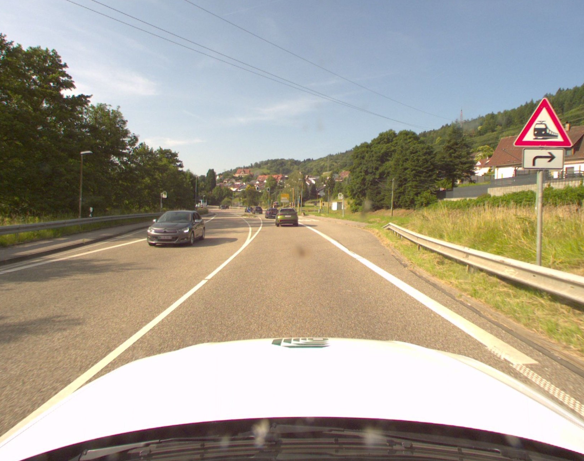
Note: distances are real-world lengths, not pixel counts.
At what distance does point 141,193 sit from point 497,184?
151 ft

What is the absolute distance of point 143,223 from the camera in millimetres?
31194

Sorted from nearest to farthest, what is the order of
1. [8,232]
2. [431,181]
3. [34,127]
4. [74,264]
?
1. [74,264]
2. [8,232]
3. [34,127]
4. [431,181]

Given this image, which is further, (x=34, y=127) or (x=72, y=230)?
(x=34, y=127)

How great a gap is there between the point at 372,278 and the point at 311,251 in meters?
4.82

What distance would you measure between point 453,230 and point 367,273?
706 centimetres

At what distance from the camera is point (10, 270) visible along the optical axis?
8.81m

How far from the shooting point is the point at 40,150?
23183 millimetres

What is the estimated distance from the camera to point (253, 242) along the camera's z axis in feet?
51.4

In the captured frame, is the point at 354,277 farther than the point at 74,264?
No

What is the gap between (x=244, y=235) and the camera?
19369 millimetres

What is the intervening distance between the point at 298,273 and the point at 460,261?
146 inches

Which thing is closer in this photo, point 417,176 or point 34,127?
point 34,127

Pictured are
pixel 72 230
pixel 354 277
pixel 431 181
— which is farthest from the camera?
pixel 431 181

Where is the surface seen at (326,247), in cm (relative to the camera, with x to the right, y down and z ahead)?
(135, 61, 1339)

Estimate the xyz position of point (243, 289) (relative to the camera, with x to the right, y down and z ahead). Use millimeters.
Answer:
(-930, 1103, 6753)

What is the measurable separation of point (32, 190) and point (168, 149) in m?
44.3

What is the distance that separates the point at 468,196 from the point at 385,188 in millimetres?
22913

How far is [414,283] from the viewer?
680 centimetres

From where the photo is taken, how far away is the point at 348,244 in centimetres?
1428

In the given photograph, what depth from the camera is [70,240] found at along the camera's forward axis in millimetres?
15306

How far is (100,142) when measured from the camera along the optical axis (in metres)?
28.3

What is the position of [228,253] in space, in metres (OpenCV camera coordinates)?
(-2.17, 0.75, 11.95)
